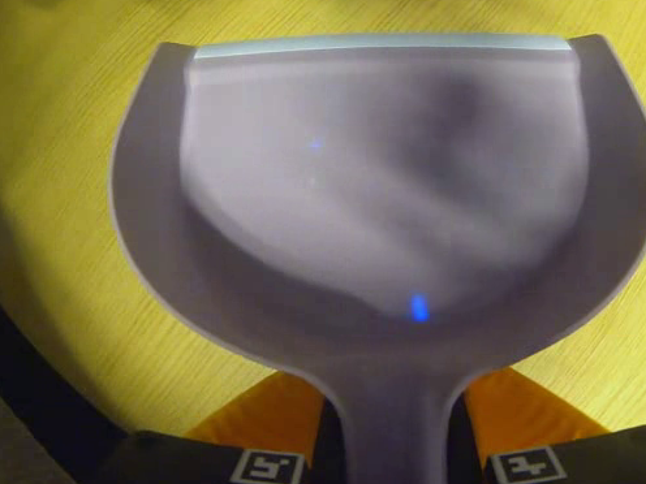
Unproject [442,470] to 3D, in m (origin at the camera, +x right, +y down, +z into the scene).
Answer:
(0.026, 0.067, 0.088)

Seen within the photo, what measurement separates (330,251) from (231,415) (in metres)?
0.086

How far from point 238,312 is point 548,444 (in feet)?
0.370

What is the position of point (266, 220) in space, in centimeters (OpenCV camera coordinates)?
(-2.4, -1.0, 17.4)

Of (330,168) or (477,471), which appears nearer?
(477,471)

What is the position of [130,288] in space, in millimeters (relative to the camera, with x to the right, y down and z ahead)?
(-100, 31, 201)

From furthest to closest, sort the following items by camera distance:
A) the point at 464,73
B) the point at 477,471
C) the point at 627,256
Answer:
1. the point at 464,73
2. the point at 627,256
3. the point at 477,471

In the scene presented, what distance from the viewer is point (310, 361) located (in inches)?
5.13

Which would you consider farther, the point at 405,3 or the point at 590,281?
the point at 405,3

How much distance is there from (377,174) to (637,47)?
170 millimetres

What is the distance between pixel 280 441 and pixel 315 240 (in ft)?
0.313

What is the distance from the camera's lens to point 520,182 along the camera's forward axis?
15.6 cm

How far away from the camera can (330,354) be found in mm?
138

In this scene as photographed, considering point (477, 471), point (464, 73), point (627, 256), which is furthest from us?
point (464, 73)

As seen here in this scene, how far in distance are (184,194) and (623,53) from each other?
23.7 cm

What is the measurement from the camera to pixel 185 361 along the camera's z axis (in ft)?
0.645

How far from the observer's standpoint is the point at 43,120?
21.5cm

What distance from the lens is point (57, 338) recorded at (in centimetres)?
21.2

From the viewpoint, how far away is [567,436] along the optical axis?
8.2 cm

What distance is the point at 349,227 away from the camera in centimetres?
16.9

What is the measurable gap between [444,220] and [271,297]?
7.8 centimetres

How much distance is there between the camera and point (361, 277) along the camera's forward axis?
6.60 inches
